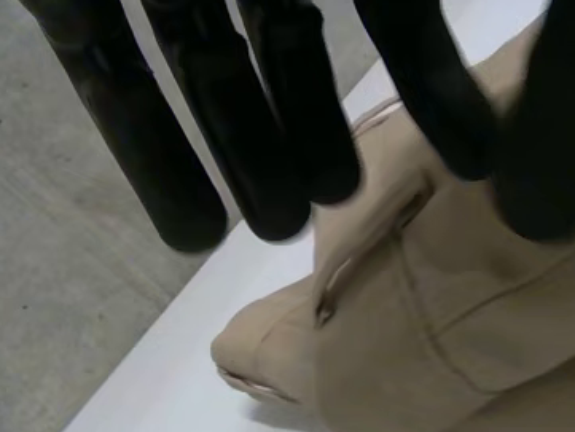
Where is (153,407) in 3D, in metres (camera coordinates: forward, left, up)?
(0.391, 0.082, -0.118)

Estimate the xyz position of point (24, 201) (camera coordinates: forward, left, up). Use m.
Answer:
(0.539, 0.212, 0.011)

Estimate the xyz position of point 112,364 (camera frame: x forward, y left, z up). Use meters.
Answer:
(0.547, 0.148, -0.127)

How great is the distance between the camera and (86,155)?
1.860 feet

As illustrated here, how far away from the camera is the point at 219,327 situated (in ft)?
1.362

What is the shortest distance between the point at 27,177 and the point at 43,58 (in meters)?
0.105

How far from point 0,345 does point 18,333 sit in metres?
0.015

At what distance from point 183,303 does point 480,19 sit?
0.338m

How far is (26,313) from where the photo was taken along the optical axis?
1.723 ft

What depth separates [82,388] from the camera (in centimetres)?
53.3

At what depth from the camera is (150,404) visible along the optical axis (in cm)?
40.2

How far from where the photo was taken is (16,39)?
21.92 inches

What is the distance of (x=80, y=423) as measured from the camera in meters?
0.498

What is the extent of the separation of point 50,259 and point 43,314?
0.046 m

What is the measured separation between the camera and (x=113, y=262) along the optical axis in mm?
562

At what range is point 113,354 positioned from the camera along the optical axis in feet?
1.801
